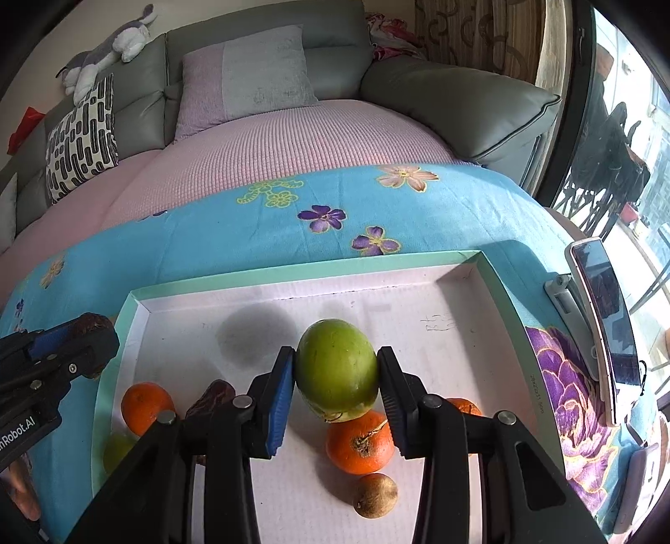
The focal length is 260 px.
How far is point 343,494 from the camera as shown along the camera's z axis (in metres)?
0.11

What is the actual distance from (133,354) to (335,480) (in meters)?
0.18

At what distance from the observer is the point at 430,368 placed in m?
0.15

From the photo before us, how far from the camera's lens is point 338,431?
4.21 inches

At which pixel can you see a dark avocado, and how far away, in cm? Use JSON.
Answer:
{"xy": [211, 397], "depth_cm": 12.5}

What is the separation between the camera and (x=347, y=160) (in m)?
0.35

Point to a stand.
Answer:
[576,321]

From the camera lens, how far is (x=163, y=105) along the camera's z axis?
1.943 feet

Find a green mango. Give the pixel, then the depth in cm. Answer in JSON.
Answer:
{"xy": [337, 370], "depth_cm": 9.8}

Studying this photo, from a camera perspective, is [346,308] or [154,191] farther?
[154,191]

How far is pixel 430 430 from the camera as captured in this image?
6.7 cm

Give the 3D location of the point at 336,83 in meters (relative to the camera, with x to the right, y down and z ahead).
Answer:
(0.009, -0.665, 0.638)

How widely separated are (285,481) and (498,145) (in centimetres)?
53.5

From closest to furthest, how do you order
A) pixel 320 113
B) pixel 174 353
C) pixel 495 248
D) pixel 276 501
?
pixel 276 501, pixel 174 353, pixel 495 248, pixel 320 113

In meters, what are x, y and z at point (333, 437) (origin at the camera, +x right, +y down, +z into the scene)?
(0.000, 0.071, 0.106)

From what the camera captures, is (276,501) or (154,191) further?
(154,191)

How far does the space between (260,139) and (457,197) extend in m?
0.35

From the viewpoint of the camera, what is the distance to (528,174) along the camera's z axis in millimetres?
417

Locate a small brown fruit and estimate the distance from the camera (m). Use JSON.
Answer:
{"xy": [374, 495], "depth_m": 0.092}

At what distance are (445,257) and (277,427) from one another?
158mm

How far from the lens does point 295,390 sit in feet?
0.48
